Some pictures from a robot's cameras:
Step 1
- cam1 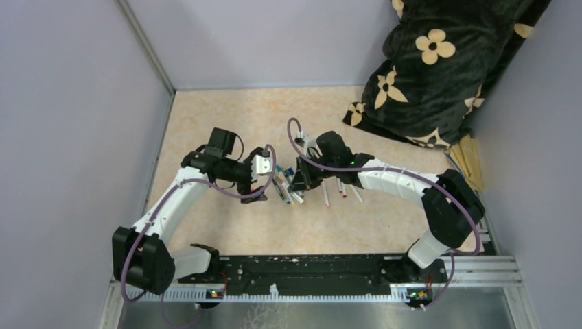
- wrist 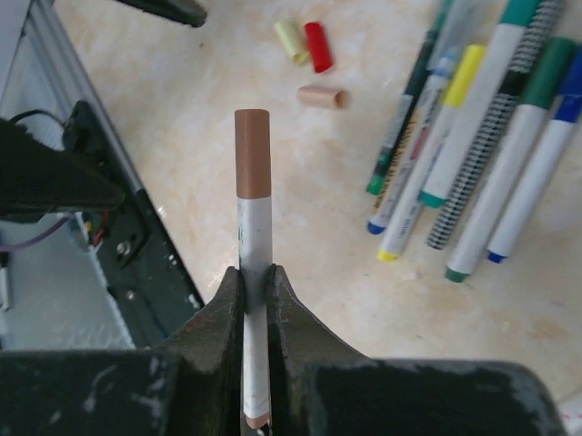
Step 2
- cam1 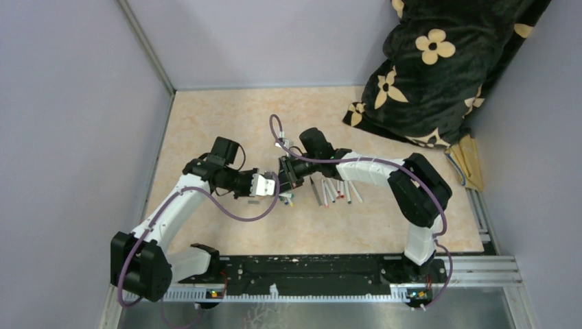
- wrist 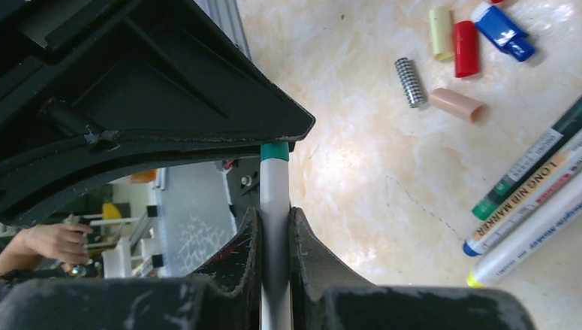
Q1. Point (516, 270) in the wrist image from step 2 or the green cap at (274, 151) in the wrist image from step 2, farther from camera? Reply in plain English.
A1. Probably point (516, 270) in the wrist image from step 2.

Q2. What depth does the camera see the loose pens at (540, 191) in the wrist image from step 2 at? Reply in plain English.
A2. It's about 157 mm away.

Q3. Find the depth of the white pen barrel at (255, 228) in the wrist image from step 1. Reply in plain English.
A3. It's roughly 137 mm from the lens.

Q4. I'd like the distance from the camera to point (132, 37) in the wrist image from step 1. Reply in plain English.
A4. The depth is 387 mm.

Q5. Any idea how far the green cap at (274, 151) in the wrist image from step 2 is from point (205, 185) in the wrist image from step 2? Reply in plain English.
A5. Best guess: 411 mm.

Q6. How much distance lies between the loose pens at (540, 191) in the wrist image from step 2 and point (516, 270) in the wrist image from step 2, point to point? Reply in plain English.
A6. About 48 mm.

